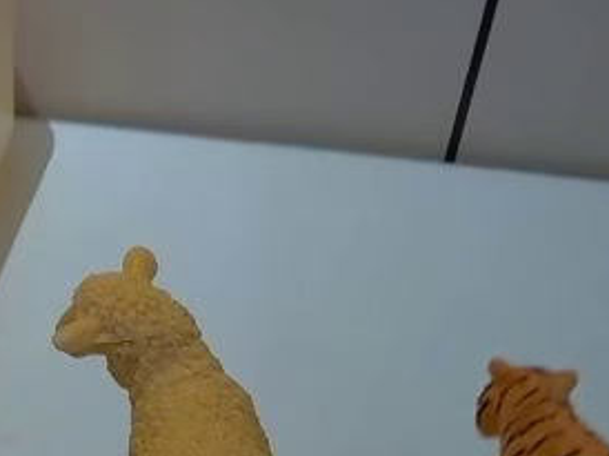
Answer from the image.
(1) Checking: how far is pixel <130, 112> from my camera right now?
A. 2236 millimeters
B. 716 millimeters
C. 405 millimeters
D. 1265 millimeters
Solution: C. 405 millimeters
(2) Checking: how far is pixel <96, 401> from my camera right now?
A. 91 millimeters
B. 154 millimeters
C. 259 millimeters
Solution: C. 259 millimeters
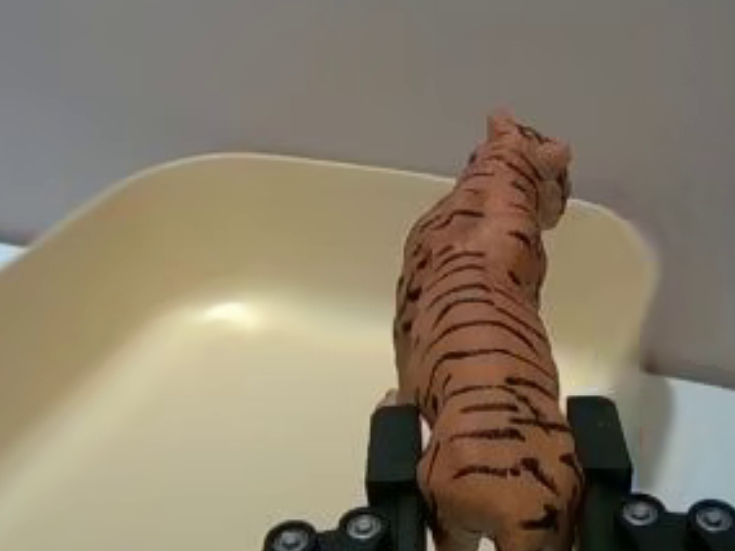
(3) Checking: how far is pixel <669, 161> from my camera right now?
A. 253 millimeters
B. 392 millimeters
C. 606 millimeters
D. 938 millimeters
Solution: B. 392 millimeters
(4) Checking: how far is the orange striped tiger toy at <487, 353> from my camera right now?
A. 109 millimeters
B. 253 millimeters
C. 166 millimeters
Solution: C. 166 millimeters
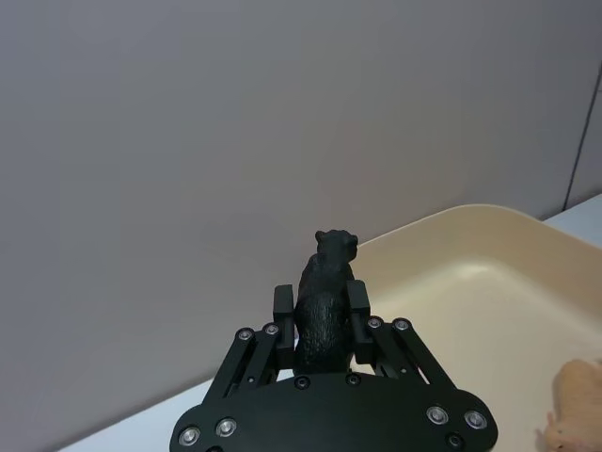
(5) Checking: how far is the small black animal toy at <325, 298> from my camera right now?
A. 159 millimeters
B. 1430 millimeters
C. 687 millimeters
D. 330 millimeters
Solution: A. 159 millimeters
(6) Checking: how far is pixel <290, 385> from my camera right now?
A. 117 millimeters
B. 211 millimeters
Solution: A. 117 millimeters
